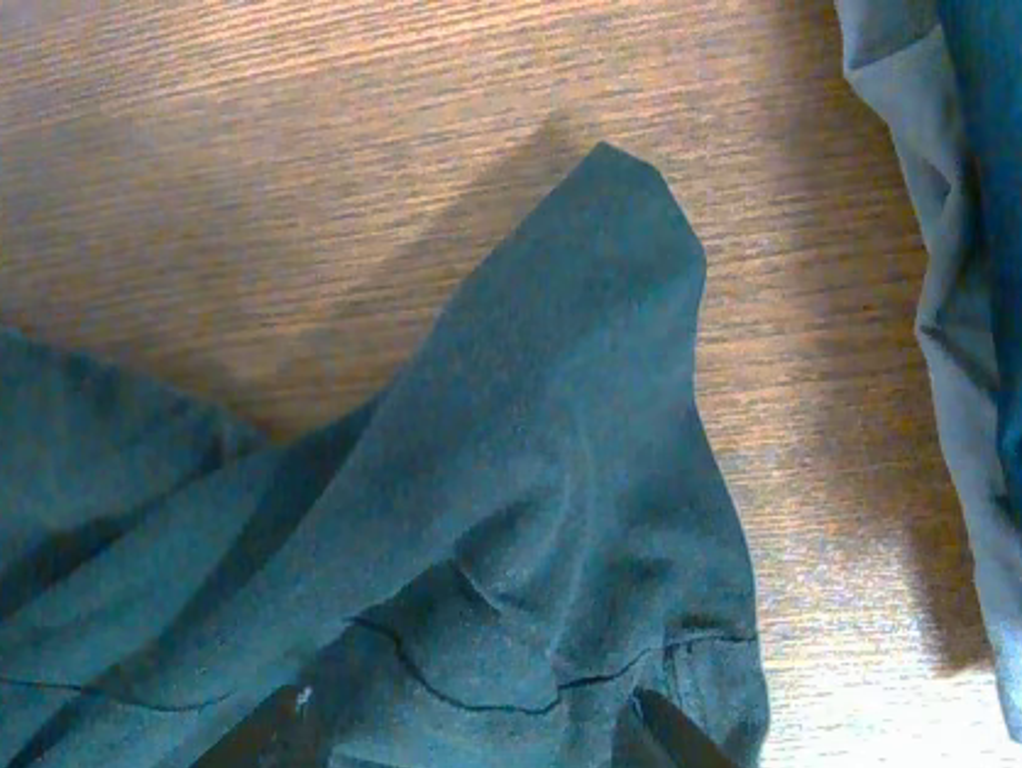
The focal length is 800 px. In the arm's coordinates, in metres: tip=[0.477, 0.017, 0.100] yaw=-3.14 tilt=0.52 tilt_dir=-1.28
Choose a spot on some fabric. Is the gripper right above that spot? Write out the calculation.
Fabric: at (23, 571)
Where the gripper would land: (532, 614)
Gap right in the image ≈ -0.142 m
Gap up in the image ≈ 0.006 m
Image right, in the arm's axes = (cos(yaw), sin(yaw)) = (cos(-3.14), sin(-3.14)) = (-1.000, -0.002)
Image up, in the arm's axes = (-sin(yaw), cos(yaw)) = (0.002, -1.000)
Move = gap right × image right + gap up × image up = -0.142 × (-1.000, -0.002) + 0.006 × (0.002, -1.000) = (0.142, -0.006) m
New position = tip + move = (0.477, 0.017) + (0.142, -0.006) = (0.619, 0.011) m
Length of the move = √(0.142² + (-0.006)²) = 0.142 m
Lined up (within 0.02 m)? 0.142 ≥ 0.02, so no
